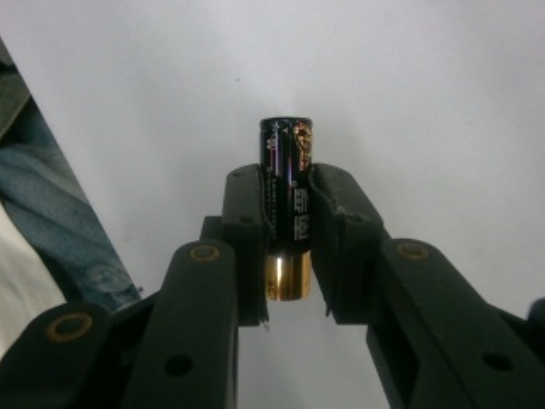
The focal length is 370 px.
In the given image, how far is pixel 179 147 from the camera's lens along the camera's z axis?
12.6cm

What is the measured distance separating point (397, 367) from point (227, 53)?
0.333 ft

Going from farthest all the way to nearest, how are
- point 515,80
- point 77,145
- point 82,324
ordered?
point 77,145
point 515,80
point 82,324

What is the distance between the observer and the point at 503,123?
11.2cm

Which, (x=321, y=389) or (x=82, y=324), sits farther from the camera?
(x=321, y=389)

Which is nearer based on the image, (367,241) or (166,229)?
(367,241)

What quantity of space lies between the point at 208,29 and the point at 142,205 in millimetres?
64

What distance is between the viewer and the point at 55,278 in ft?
0.778

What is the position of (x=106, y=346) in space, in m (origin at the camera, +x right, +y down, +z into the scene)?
(-0.025, 0.021, 0.055)

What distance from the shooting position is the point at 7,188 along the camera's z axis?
236 mm

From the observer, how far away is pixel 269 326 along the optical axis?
0.129 metres

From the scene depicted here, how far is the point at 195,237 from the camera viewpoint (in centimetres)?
12.8

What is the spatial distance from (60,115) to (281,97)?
0.265ft

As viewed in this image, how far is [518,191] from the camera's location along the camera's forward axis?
11.3 centimetres

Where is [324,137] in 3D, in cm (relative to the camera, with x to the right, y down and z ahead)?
(1.6, -2.1, 11.9)

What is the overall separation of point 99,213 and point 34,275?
133mm

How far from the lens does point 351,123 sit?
0.384 ft

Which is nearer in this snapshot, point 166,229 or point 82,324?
point 82,324

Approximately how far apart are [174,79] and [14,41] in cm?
6.3

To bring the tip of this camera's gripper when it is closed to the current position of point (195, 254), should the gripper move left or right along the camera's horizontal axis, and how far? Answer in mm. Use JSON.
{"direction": "left", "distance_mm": 19}

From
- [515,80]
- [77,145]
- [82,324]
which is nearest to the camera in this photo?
[82,324]

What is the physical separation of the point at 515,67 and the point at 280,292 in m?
0.094

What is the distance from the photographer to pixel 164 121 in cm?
12.5

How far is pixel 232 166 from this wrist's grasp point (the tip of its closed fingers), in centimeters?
2.9

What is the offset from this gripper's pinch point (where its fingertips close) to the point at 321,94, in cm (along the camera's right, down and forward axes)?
(1.1, -4.1, 0.5)

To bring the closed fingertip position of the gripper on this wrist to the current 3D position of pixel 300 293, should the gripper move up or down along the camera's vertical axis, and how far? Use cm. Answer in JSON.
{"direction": "down", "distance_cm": 1.8}

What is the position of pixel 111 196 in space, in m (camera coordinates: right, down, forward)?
(-0.058, -0.003, 0.131)
